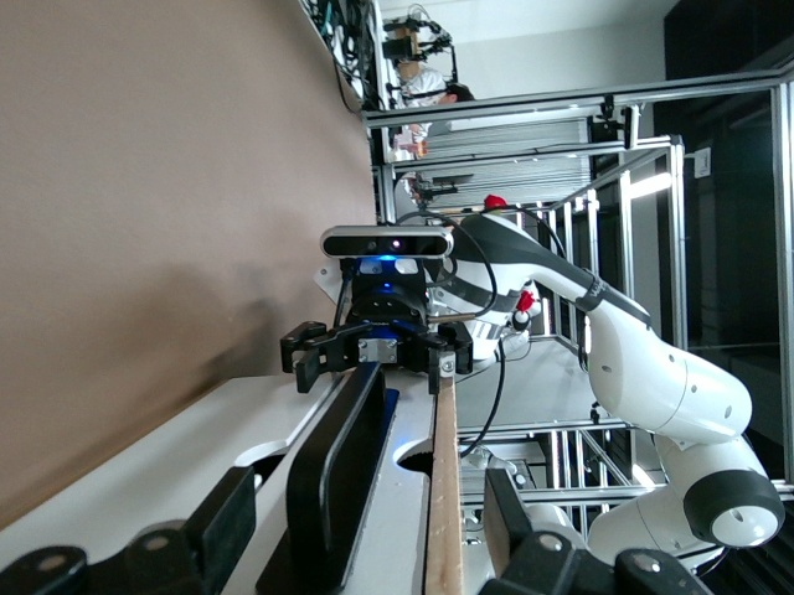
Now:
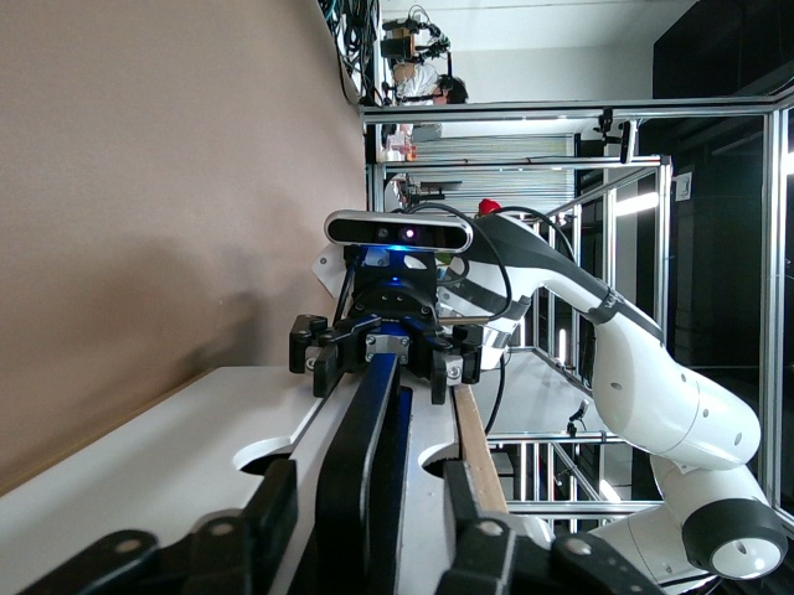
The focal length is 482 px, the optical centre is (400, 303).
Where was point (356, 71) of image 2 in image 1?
[356, 78]
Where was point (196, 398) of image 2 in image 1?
[211, 406]
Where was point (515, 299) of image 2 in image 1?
[502, 293]
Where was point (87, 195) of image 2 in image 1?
[105, 237]
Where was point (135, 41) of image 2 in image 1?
[139, 94]
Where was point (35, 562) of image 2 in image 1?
hidden
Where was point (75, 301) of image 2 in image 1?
[101, 330]
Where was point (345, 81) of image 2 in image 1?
[345, 90]
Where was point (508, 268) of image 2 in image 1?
[493, 265]
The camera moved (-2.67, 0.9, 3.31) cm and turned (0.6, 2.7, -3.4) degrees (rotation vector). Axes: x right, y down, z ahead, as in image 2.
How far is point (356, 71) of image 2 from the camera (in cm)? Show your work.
Match in image 1: (356, 78)
Lens distortion: small
Corrected for the turn = (356, 78) rotated by (-0.6, -2.7, 3.4) degrees = (347, 80)
Disparity in x = 347 - 356 = -9 px, too small to triangulate
Depth ≈ 126.8 cm
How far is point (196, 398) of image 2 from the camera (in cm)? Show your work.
Match in image 1: (211, 406)
Lens distortion: small
Corrected for the turn = (211, 406) rotated by (-0.6, -2.7, 3.4) degrees = (178, 401)
Disparity in x = 178 - 196 = -18 px
Pixels from centre = 178 - 400 = -222 px
Depth = (focal length · move right - pixels from centre · move ahead) / disparity = (482 · (-2.67) - (-222) · 3.31) / (-18) = (-1286.94 - (-734.82)) / (-18) = -552.12 / (-18) = 30.7 cm
